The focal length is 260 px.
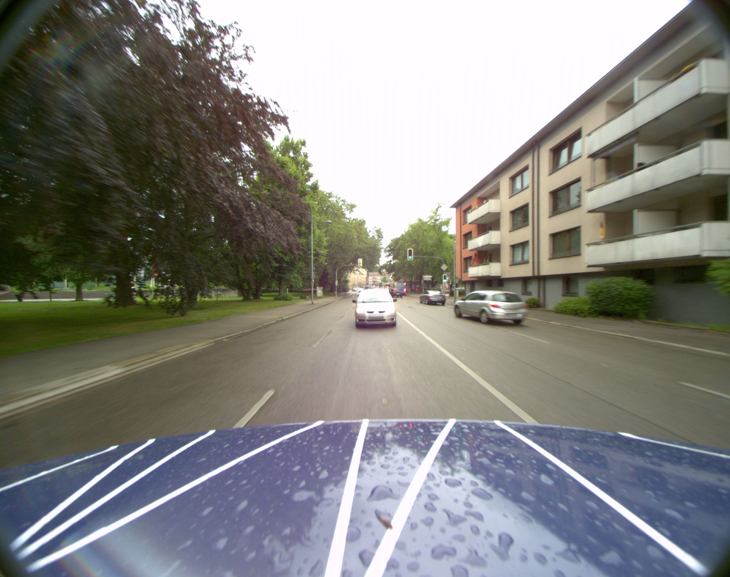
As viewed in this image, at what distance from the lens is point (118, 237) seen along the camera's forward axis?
611 centimetres

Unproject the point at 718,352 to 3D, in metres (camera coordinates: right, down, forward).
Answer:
(9.06, 1.56, 6.60)

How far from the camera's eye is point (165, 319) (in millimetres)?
12538

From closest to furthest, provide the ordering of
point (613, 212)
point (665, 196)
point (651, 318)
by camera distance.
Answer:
1. point (665, 196)
2. point (651, 318)
3. point (613, 212)

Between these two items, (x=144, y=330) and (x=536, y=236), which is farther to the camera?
(x=536, y=236)

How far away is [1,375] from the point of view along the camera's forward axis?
479 cm

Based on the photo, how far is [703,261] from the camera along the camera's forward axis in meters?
8.33

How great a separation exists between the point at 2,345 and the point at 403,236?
55.9 metres

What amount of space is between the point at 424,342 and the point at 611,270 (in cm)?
1187

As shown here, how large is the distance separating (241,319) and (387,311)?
889cm

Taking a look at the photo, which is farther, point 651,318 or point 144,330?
point 651,318

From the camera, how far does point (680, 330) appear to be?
30.1 ft

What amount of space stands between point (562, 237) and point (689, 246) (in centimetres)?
766

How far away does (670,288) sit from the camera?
421 inches

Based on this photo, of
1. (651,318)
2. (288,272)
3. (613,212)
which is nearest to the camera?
(651,318)

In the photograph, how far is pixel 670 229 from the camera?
1082 centimetres

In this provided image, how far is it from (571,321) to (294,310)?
17606mm

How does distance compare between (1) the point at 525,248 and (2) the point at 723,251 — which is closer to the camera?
(2) the point at 723,251

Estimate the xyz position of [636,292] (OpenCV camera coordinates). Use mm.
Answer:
(11237, 59, 10689)

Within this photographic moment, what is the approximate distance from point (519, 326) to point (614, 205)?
23.7ft

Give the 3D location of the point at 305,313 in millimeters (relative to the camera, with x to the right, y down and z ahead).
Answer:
(-4522, 1675, 19206)

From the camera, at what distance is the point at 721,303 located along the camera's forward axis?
30.1ft

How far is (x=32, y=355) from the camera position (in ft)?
19.9
